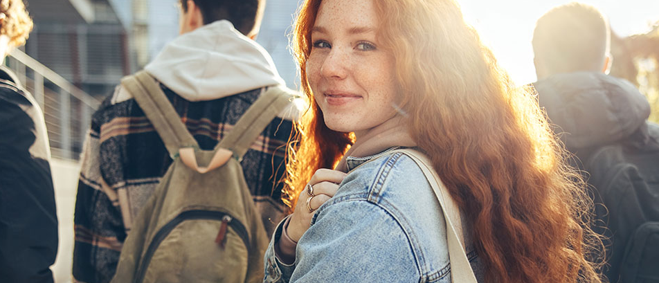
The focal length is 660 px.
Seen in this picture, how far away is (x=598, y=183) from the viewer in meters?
2.44

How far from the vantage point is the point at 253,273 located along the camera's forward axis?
2208mm

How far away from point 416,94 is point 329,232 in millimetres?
384

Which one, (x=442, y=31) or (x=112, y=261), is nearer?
(x=442, y=31)

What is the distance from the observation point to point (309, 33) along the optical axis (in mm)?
1740

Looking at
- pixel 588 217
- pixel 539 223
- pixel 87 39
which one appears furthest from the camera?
pixel 87 39

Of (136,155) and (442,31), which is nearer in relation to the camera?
(442,31)

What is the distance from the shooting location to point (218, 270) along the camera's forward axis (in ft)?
6.94

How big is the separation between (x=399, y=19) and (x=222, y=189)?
1.04 m

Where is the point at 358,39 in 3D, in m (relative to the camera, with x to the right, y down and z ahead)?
(0.07, -0.23, 1.47)

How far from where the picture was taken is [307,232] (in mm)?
1301

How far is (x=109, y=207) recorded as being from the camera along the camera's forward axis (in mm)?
2441

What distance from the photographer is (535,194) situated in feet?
4.78

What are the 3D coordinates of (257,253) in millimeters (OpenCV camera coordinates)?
(-241, 376, 2220)

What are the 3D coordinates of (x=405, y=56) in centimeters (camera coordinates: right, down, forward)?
(16, -18, 142)

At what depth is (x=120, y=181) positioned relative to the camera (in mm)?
2409

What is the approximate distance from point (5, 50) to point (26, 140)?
673 millimetres

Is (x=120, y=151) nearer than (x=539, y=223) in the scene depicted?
No

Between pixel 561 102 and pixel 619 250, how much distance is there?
584 millimetres

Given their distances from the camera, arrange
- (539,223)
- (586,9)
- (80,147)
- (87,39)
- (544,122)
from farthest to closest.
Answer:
1. (87,39)
2. (80,147)
3. (586,9)
4. (544,122)
5. (539,223)

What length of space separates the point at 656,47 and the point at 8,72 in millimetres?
6877

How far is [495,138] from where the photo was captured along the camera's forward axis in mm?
1443

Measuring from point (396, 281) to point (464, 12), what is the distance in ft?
2.21
